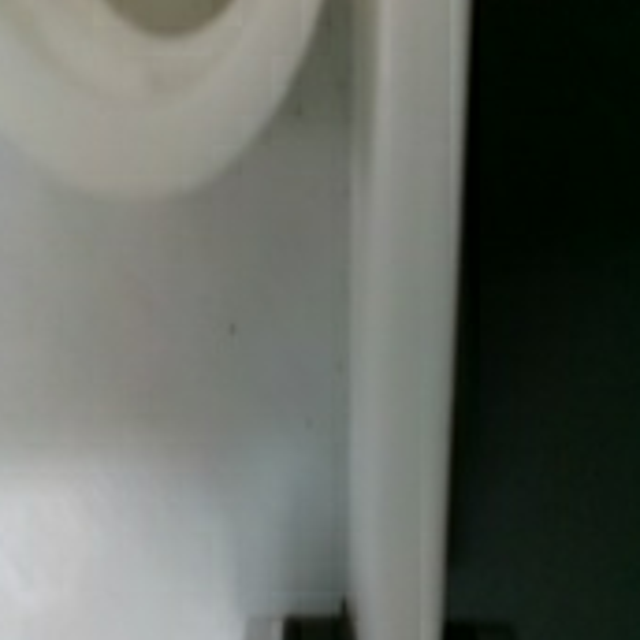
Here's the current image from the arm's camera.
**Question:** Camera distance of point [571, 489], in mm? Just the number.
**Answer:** 111

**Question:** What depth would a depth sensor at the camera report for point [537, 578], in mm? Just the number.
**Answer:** 114

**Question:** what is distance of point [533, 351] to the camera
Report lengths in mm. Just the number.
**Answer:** 106

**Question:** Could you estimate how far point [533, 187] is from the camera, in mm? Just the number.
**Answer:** 101

